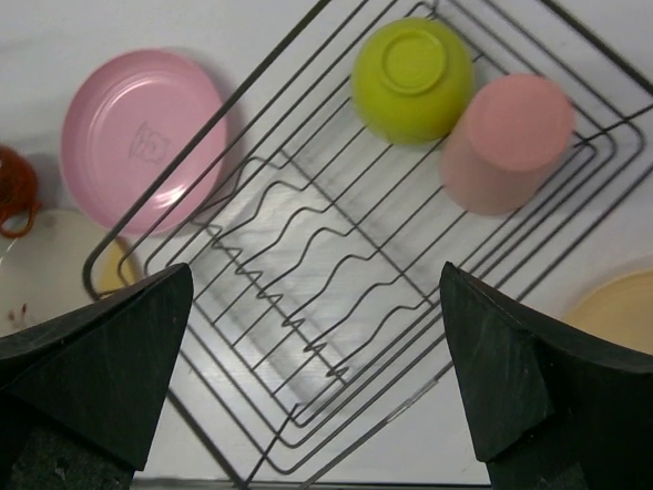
Q: Give the along-axis distance from the fingertip plane to the lime-green bowl at column 412, row 71. (in cm)
A: 22.8 cm
Q: Give the along-axis distance from the fingertip plane to the cup at column 6, row 179. (in cm)
A: 23.7 cm
Q: Give the along-axis distance from the fingertip plane to the pink plate at column 146, row 101. (in cm)
A: 32.8 cm
Q: From the jaws, how far left or right is the cup at column 6, row 179 in cm?
A: 33.3 cm to the left
Q: Do we move right or left to line up with the lime-green bowl at column 412, row 71?
A: right
Q: Is the pink plate at column 146, row 101 on the gripper's right or left side?
A: left
